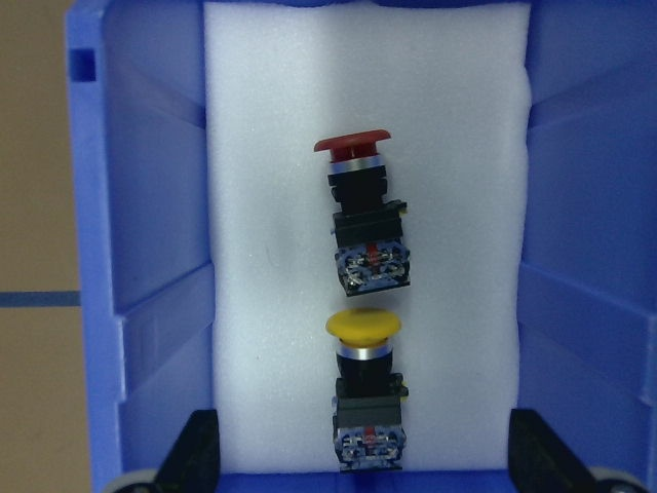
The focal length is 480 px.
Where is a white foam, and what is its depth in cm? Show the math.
Position in the image: (300, 76)
Edge pixels: (211, 238), (520, 234)
Apparent span = sqrt((520 - 211)^2 + (238 - 234)^2) = 309 px
Physical span ≈ 16.9 cm
Distance from the camera = focal length * physical span / apparent span = 480 * 16.9 / 309 = 26.3 cm
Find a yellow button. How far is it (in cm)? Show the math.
Position in the image: (361, 328)
Edge pixels: (326, 327), (399, 327)
Apparent span = 399 - 326 = 73 px
Physical span ≈ 3.7 cm
Distance from the camera = focal length * physical span / apparent span = 480 * 3.7 / 73 = 24.3 cm
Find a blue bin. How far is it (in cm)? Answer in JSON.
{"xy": [587, 288], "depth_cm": 19.7}
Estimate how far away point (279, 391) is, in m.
0.272
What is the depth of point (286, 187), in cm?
25.9
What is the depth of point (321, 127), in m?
0.255
